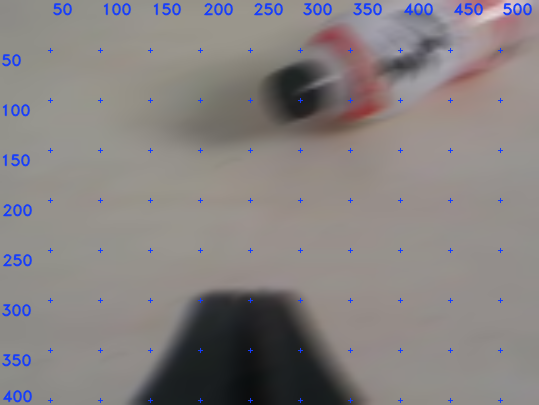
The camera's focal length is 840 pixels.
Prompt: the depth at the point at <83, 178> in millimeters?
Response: 452 millimeters

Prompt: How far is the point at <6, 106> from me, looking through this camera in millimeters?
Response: 505 millimeters

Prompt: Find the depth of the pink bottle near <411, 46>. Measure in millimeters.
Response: 470 millimeters

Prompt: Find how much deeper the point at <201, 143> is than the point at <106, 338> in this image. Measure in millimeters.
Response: 119 millimeters

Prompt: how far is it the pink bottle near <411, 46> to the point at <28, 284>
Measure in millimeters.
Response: 240 millimeters

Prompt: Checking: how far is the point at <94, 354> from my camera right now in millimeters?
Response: 358 millimeters

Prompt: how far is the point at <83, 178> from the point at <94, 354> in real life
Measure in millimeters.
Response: 124 millimeters

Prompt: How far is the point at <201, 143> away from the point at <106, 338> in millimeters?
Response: 153 millimeters

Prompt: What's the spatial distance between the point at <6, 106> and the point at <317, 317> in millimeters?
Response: 244 millimeters

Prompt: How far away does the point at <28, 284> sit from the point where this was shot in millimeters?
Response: 387 millimeters

